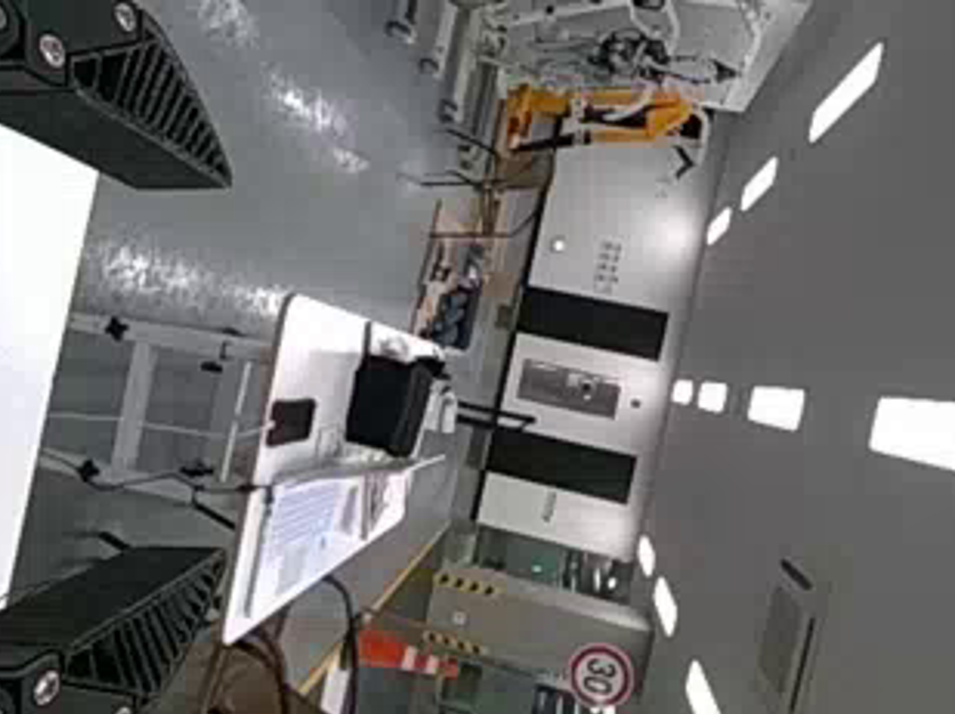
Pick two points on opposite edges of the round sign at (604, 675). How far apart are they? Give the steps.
Real span ≈ 42.2 cm
Edges: (570, 675), (632, 675)
Apparent span = 632 − 570 = 62 px
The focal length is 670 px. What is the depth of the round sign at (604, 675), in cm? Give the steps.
Depth = focal length × real span ÷ apparent span = 670 × 42.2 ÷ 62 = 456.0 cm
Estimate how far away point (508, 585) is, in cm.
799.1
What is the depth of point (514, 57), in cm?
491.1
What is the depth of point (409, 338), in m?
1.808
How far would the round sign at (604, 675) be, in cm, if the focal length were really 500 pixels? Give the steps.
Depth = focal length × real span ÷ apparent span = 500 × 42.2 ÷ 62 = 340.3 cm
